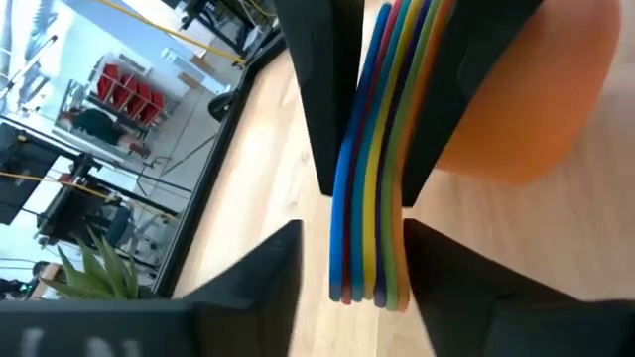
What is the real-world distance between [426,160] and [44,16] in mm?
4880

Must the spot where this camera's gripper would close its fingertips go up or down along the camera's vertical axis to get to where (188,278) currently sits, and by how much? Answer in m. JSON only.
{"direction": "down", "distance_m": 0.091}

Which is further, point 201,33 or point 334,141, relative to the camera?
point 201,33

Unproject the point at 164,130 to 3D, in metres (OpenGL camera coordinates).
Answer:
(-1.998, 0.662, -4.101)

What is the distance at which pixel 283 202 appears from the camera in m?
0.296

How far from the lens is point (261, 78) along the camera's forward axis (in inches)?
21.23

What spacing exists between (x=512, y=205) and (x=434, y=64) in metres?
0.097

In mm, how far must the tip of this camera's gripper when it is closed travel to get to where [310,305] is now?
120

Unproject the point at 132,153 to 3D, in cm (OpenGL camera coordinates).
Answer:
(-232.0, 35.6, -394.6)

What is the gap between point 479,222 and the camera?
6.13 inches

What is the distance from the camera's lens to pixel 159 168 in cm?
383.4

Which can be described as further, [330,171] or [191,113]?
[191,113]

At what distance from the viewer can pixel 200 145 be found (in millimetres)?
3955

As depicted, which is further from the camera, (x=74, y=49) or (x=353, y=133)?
(x=74, y=49)

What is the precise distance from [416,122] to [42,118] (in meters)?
4.673

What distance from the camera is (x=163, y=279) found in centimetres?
37.3

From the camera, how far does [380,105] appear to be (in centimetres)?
9.7

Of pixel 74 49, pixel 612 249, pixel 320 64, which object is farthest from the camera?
pixel 74 49

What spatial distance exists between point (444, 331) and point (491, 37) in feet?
0.233

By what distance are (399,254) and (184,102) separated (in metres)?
4.673

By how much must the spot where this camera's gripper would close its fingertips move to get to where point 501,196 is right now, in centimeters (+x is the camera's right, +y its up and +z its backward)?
(7.8, 1.2, -4.4)

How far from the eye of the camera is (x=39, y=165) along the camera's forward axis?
2.156 meters

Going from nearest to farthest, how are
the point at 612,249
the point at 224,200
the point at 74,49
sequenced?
the point at 612,249
the point at 224,200
the point at 74,49

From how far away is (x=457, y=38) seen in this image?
0.078 m

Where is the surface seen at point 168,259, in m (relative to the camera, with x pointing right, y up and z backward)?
(-0.184, -0.094, -0.388)

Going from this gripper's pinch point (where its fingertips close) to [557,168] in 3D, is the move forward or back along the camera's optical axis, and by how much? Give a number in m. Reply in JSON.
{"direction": "forward", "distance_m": 0.032}

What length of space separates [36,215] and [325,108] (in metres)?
2.744
